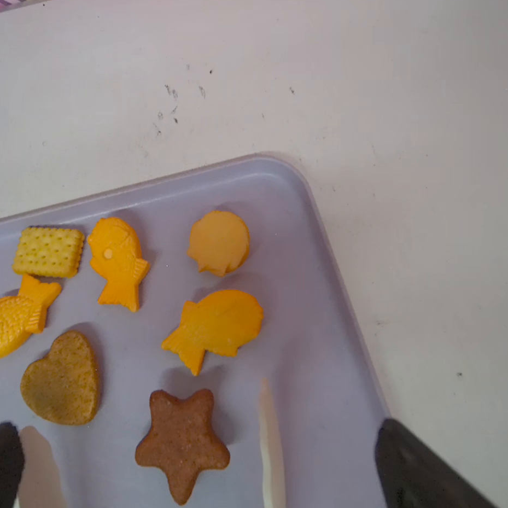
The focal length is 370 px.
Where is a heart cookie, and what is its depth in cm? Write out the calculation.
Position in the image: (59, 379)
Edge pixels: (43, 357), (96, 412)
Apparent size = sqrt((96 - 43)**2 + (412 - 357)**2) = 76 px
True size ~ 4.9 cm
Depth = focal length * true size / apparent size = 370 * 4.9 / 76 = 23.9 cm
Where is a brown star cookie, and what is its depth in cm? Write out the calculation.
Position in the image: (180, 448)
Edge pixels: (148, 466), (213, 409)
Apparent size = sqrt((213 - 148)**2 + (466 - 409)**2) = 86 px
True size ~ 4.5 cm
Depth = focal length * true size / apparent size = 370 * 4.5 / 86 = 19.4 cm
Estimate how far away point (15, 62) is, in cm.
36.7
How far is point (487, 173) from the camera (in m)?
0.258
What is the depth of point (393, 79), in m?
0.301
